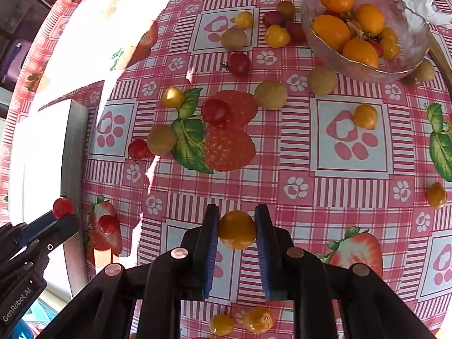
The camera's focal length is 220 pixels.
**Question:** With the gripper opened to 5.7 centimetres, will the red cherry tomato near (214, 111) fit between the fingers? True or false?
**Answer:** true

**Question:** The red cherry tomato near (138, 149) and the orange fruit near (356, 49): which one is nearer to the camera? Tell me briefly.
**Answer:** I'd say the orange fruit.

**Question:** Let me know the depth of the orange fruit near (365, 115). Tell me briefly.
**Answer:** Around 15.3 centimetres.

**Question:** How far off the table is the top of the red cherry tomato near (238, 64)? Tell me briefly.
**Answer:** Its top is 1.8 centimetres up.

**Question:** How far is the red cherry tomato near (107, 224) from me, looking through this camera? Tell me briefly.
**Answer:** I'd estimate 18.7 centimetres.

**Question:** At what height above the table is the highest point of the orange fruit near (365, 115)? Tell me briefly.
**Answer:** Its top is 1.6 centimetres up.

